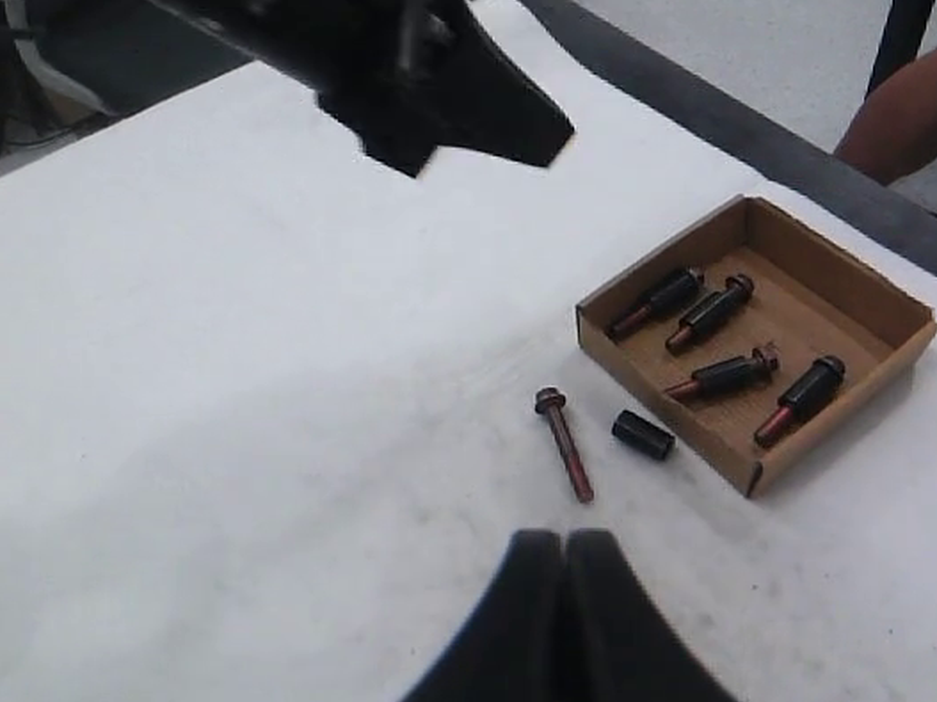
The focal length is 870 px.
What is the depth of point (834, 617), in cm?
44.6
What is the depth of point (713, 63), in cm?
188.4
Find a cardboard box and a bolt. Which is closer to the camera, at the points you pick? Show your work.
Cardboard box: at (820, 303), depth ≈ 57.1 cm
Bolt: at (552, 400), depth ≈ 51.6 cm
Compare the depths: 51.6 < 57.1
Answer: bolt
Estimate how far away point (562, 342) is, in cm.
56.0
